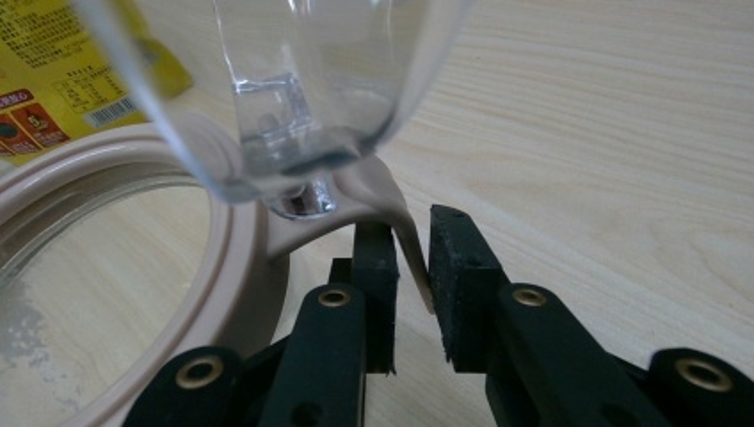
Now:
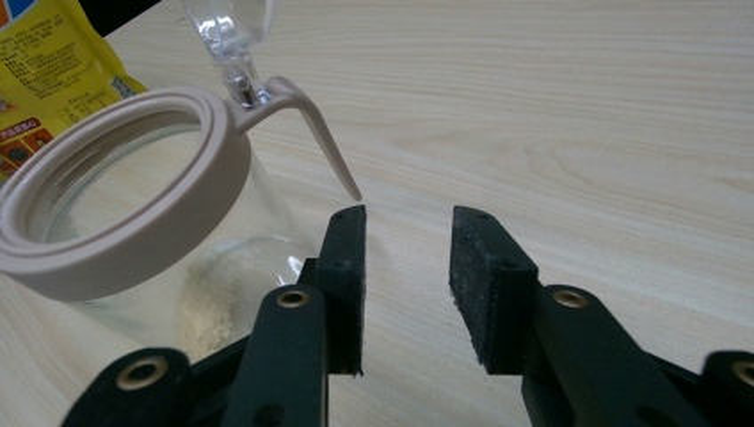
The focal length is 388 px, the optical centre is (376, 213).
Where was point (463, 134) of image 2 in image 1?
[559, 187]
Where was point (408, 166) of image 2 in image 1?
[483, 223]
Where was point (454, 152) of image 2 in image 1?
[547, 212]
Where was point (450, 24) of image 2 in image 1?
[541, 25]
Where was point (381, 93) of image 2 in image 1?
[450, 109]
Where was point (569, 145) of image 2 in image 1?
[715, 231]
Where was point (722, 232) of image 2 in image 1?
out of view
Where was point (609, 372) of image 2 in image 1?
on the gripper
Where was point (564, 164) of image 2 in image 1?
[708, 261]
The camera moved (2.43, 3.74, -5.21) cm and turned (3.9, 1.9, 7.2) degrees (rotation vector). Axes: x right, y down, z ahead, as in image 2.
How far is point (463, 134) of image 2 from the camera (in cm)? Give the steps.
Same point in image 1: (559, 187)
Lens distortion: small
Corrected for the turn = (559, 187) rotated by (-3.9, -1.9, -7.2) degrees = (540, 192)
Parallax in x = 540 - 463 = 77 px
Pixels from centre = 540 - 376 = 164 px
Depth = (focal length * move right - pixels from centre * move ahead) / parallax = (388 * 2.43 - 164 * (-5.21)) / 77 = (942.84 - (-854.44)) / 77 = 1797.28 / 77 = 23.3 cm
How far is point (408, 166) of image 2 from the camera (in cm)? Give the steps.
Same point in image 1: (483, 223)
Lens distortion: small
Corrected for the turn = (483, 223) rotated by (-3.9, -1.9, -7.2) degrees = (472, 237)
Parallax in y = 237 - 166 = 71 px
Pixels from centre = 237 - 213 = 24 px
Depth = (focal length * move down - pixels from centre * move ahead) / parallax = (388 * 3.74 - 24 * (-5.21)) / 71 = (1451.12 - (-125.04)) / 71 = 1576.16 / 71 = 22.2 cm
